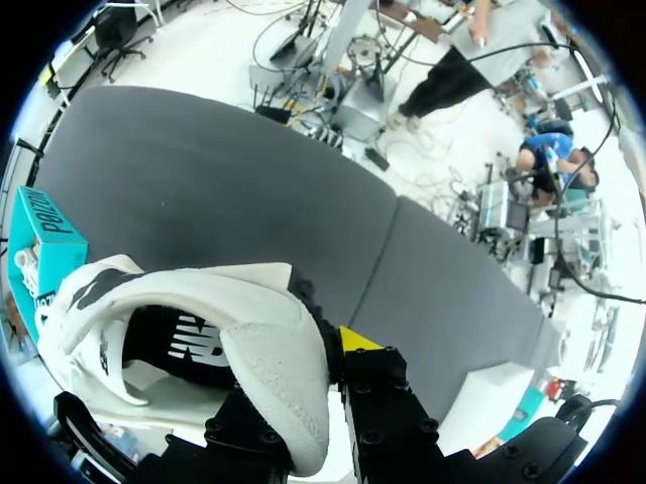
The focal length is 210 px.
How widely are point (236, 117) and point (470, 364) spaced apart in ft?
2.891

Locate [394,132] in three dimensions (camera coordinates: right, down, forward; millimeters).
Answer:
(485, -810, 1282)

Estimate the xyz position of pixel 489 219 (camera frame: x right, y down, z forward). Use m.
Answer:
(1.259, -0.221, 1.272)

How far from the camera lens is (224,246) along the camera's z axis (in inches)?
12.84

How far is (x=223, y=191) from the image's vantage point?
0.327 metres

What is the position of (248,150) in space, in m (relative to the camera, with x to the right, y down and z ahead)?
(-0.137, -0.175, 0.338)

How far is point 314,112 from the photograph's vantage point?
1.007m

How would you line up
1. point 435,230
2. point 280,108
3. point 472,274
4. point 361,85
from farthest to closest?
point 280,108, point 361,85, point 472,274, point 435,230

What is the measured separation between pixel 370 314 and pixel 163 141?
1.770 ft

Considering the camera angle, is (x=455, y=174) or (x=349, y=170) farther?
(x=455, y=174)

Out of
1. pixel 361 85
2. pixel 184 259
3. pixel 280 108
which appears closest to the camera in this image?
pixel 184 259

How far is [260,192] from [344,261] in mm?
190

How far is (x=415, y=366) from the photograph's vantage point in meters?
0.412

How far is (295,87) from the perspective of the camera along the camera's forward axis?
2.980ft

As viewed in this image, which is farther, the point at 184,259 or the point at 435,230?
the point at 435,230

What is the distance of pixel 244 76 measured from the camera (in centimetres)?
103.7

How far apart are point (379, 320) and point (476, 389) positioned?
0.453 metres

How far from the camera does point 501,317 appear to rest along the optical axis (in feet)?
1.660

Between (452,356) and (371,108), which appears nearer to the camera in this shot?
(452,356)

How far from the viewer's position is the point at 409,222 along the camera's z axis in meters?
0.411

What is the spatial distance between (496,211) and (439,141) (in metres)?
0.715

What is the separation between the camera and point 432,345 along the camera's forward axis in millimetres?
424

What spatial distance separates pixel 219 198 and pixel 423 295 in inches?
17.46
